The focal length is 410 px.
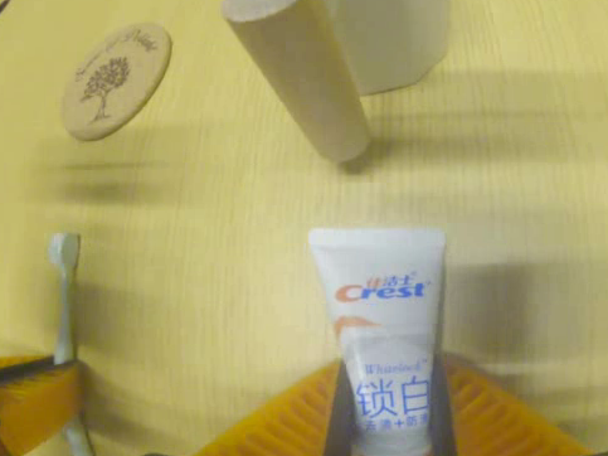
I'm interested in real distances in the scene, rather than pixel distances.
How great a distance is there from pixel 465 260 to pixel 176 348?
0.135 meters

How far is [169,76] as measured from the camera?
20.9 centimetres

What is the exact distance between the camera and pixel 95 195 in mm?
208

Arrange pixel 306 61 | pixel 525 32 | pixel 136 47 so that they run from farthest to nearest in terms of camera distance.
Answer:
pixel 136 47 → pixel 525 32 → pixel 306 61

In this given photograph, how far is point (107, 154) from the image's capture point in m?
0.211

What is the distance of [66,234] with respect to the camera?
20.3 cm

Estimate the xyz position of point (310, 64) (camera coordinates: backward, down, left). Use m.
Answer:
(-0.086, -0.042, 0.000)

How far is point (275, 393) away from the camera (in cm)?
15.8

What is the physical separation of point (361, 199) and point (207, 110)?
0.098 meters

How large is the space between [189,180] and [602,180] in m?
0.185

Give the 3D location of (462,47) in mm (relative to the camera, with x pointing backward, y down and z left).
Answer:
(-159, -96, -70)

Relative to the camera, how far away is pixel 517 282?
0.135 metres

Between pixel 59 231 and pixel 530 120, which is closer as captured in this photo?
pixel 530 120

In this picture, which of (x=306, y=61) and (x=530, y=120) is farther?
(x=530, y=120)

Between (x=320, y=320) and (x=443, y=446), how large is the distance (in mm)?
78

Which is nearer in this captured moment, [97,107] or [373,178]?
[373,178]

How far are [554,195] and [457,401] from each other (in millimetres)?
96

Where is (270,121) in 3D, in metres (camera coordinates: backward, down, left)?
(-0.182, -0.055, 0.017)

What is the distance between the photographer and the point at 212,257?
0.177m

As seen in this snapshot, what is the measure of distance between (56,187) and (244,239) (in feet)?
0.484

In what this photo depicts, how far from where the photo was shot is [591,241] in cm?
12.8

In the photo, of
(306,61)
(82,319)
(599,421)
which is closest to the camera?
(306,61)

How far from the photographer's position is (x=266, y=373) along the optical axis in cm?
16.0
